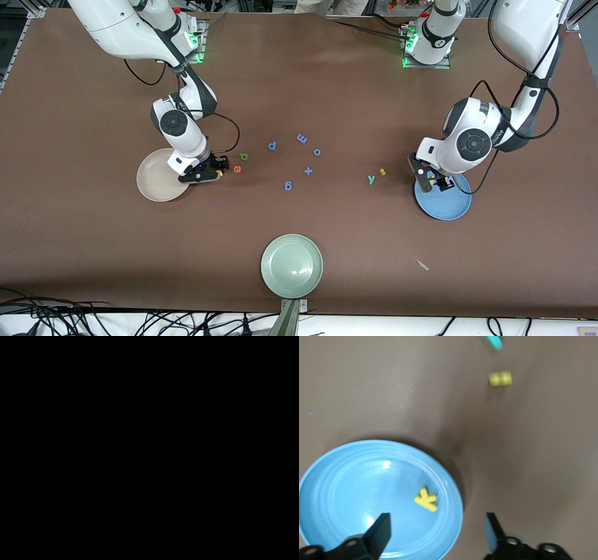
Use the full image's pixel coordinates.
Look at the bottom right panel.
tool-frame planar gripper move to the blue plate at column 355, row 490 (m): 0.110 to the left, then 0.006 up
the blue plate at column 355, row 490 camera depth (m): 0.228
